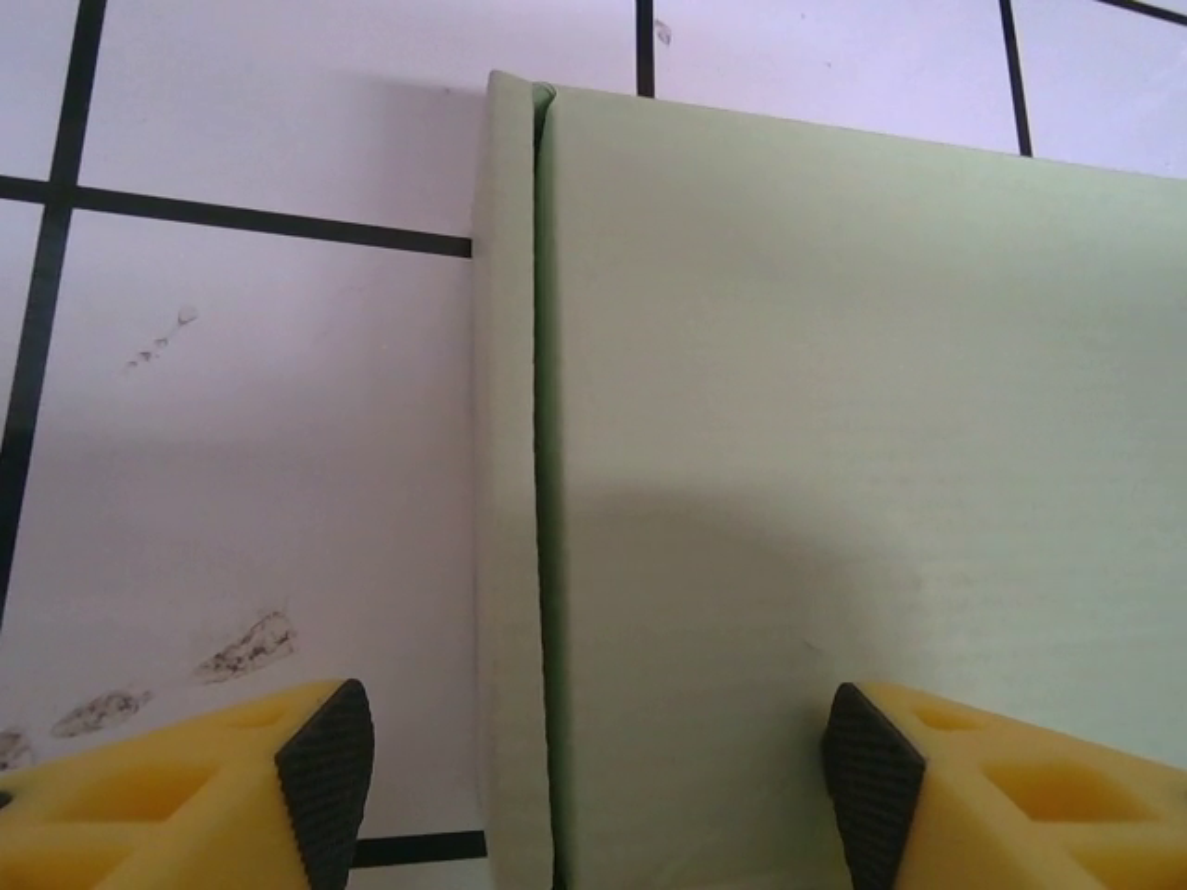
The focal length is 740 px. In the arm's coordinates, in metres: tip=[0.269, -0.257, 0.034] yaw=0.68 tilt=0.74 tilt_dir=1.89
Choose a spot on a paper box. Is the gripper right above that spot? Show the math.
Paper box: pixel (765, 542)
Where the gripper would land: (601, 716)
Gap right in the picture ≈ 0.020 m
Gap up in the picture ≈ 0.023 m
Picture right, in the arm's axes = (cos(yaw), sin(yaw)) = (cos(0.68), sin(0.68)) = (0.778, 0.629)
Picture up, in the arm's axes = (-sin(yaw), cos(yaw)) = (-0.629, 0.778)
Move = gap right × picture right + gap up × picture up = 0.020 × (0.778, 0.629) + 0.023 × (-0.629, 0.778) = (0.001, 0.030) m
Goal = tip + move = (0.269, -0.257) + (0.001, 0.030) = (0.270, -0.227) m
Length of the move = √(0.001² + 0.030²) = 0.030 m
Lined up (within 0.02 m)? 0.030 ≥ 0.02, so no
